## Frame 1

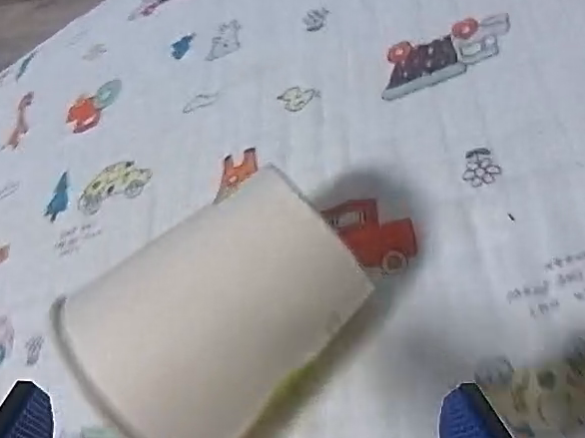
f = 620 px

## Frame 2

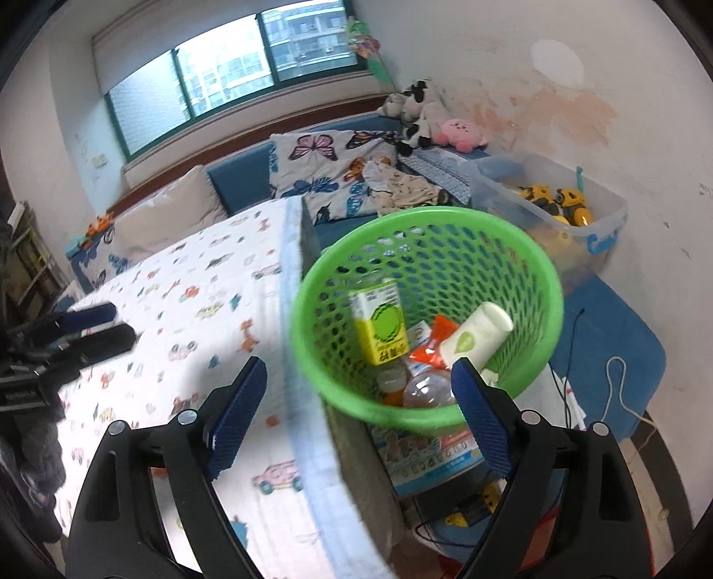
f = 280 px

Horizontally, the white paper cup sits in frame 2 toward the right.
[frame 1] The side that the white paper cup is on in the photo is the left.
